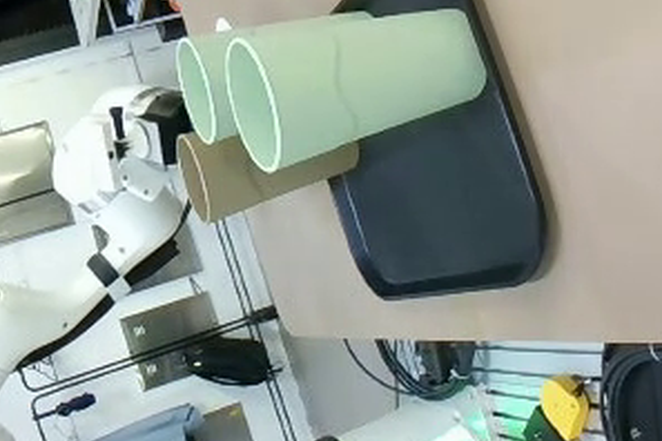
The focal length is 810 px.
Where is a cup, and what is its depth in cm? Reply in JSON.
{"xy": [308, 87], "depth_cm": 46.9}
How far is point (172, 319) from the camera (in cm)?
413.4
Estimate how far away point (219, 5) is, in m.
1.028
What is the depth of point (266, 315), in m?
4.269
